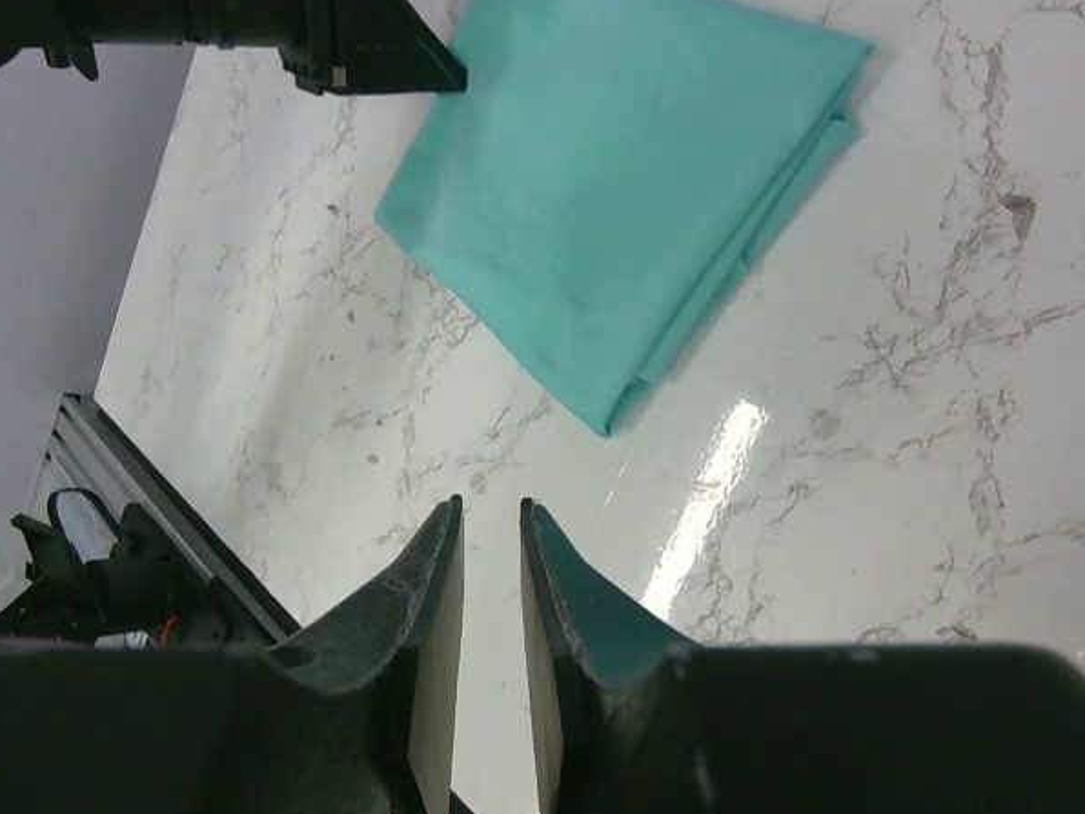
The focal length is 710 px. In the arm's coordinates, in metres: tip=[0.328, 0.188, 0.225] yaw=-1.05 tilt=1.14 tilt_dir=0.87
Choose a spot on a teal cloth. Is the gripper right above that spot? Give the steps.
Teal cloth: at (641, 128)
Where the gripper would land: (776, 523)
Offset right in the picture ≈ -0.047 m
Offset up in the picture ≈ 0.199 m
Picture right, in the arm's axes = (cos(yaw), sin(yaw)) = (cos(-1.05), sin(-1.05)) = (0.498, -0.867)
Picture up, in the arm's axes = (-sin(yaw), cos(yaw)) = (0.867, 0.498)
Move = offset right × picture right + offset up × picture up = -0.047 × (0.498, -0.867) + 0.199 × (0.867, 0.498) = (0.149, 0.140) m
Target = tip + move = (0.328, 0.188) + (0.149, 0.140) = (0.477, 0.328) m
Length of the move = √(0.149² + 0.140²) = 0.204 m
Lined up (within 0.02 m)? 0.204 ≥ 0.02, so no
